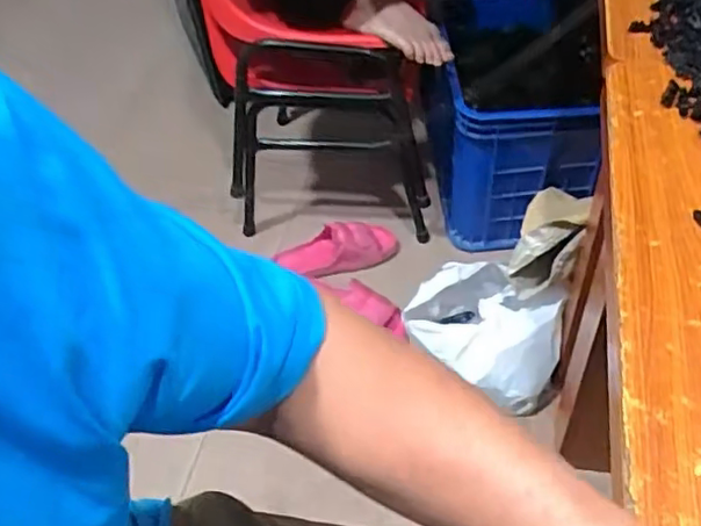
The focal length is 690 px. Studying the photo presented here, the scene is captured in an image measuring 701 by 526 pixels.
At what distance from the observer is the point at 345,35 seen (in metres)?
1.104

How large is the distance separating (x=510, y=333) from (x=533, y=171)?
32.6 cm

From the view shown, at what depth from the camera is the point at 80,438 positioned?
241 millimetres

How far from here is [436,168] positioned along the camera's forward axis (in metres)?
1.533

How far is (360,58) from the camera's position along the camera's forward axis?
115.0cm

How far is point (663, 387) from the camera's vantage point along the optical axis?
403 millimetres

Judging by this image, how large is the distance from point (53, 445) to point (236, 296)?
0.092 m

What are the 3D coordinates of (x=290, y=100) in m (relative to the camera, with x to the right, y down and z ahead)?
(-0.093, -0.261, 1.144)

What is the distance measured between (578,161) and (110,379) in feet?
3.481

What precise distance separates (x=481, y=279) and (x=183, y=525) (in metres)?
0.738

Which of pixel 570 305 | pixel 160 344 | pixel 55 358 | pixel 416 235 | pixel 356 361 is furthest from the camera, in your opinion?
pixel 416 235

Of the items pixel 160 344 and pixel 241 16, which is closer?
pixel 160 344

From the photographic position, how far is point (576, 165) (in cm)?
116.8

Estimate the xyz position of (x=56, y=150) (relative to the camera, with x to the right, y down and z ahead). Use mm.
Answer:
(-93, -36, 234)

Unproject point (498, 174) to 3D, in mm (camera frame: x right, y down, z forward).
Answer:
(261, -154, 1199)

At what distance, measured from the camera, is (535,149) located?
115.7 centimetres

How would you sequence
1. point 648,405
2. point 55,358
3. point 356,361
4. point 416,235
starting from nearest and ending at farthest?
point 55,358, point 356,361, point 648,405, point 416,235

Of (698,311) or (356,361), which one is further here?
(698,311)

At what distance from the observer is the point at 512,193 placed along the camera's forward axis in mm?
1221

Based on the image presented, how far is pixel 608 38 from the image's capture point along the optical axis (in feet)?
2.188

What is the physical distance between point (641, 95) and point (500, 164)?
22.91 inches

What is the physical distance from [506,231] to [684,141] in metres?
0.720

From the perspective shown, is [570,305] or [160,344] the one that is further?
[570,305]
